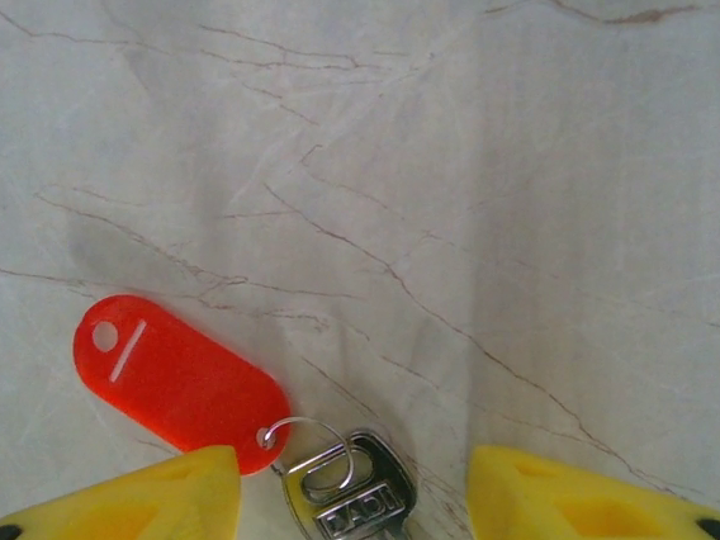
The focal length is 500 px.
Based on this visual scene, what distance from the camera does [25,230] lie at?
0.336 ft

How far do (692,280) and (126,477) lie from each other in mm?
96

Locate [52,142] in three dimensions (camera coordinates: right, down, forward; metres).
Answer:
(-0.062, -0.026, 0.099)

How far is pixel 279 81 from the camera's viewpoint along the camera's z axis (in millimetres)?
90

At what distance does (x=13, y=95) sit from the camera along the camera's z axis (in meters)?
0.099

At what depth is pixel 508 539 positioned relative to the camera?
0.238 feet

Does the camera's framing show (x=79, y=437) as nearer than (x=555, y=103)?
No

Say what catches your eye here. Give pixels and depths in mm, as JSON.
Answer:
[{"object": "flat red plastic tag", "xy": [174, 382], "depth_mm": 97}, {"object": "key", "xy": [350, 495], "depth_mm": 96}]

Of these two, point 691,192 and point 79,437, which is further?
point 79,437

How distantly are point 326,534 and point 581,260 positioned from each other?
0.070 meters

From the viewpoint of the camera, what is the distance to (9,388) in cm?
10.8

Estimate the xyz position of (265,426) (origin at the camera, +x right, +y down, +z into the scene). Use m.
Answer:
(-0.019, 0.031, 0.096)

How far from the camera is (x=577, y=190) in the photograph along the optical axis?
83 mm

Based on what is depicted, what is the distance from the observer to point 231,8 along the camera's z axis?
0.090 metres

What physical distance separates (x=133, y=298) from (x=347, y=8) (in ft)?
0.225

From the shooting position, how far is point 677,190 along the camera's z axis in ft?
0.265

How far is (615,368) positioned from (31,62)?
125mm
